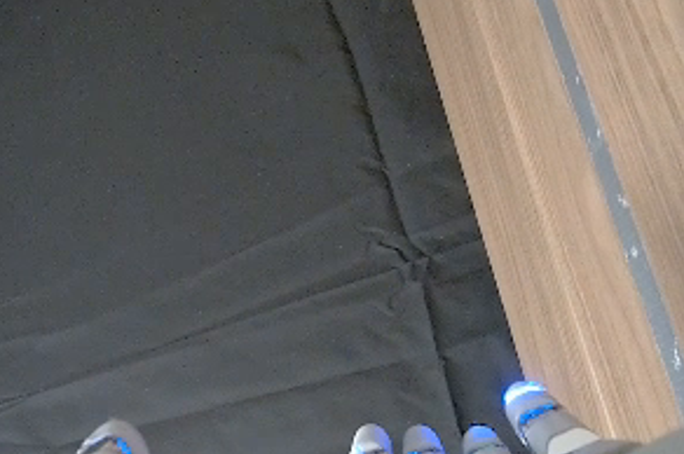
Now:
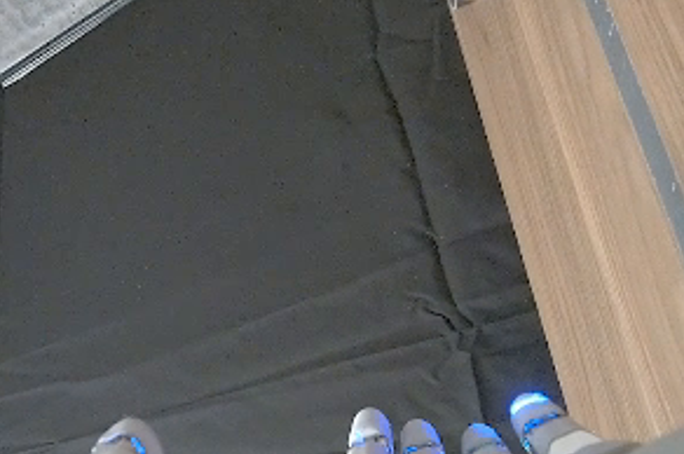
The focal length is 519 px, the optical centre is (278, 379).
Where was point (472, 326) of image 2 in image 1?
[423, 256]
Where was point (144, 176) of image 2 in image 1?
[97, 124]
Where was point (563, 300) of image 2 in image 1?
[499, 217]
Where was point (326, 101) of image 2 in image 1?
[277, 39]
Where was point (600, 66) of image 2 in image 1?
out of view
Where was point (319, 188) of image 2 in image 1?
[273, 128]
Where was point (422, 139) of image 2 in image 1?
[372, 73]
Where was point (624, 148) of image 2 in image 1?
[538, 52]
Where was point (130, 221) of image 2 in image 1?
[85, 170]
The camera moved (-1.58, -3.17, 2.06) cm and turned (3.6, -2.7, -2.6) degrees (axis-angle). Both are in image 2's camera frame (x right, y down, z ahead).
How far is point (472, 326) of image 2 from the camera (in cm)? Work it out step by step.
Match in image 1: (423, 256)
Lens distortion: small, but non-square pixels can throw off triangulation
Estimated depth: about 61.0 cm
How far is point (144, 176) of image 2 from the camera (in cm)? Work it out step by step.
Match in image 1: (97, 124)
Lens distortion: small, but non-square pixels can throw off triangulation
Estimated depth: about 87.4 cm
